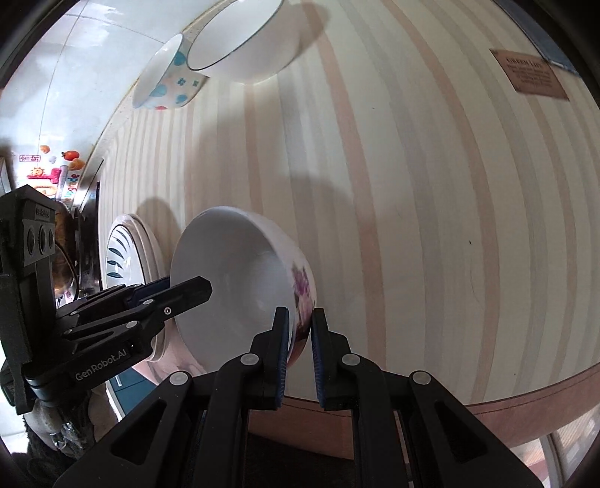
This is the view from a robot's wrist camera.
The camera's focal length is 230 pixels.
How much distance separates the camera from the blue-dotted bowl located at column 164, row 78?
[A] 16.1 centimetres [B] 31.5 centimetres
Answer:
[A]
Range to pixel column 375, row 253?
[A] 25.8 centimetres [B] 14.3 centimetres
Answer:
[B]
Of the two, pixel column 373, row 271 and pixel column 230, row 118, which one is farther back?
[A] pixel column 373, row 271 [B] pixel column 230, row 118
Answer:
[B]
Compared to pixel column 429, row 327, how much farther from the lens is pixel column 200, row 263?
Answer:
2.7 centimetres
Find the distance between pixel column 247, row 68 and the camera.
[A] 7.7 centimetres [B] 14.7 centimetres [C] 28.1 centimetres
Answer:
[B]
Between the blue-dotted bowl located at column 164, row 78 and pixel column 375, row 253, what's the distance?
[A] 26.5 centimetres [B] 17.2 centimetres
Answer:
[A]
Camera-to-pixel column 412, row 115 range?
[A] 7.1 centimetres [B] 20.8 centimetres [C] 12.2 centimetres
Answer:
[C]
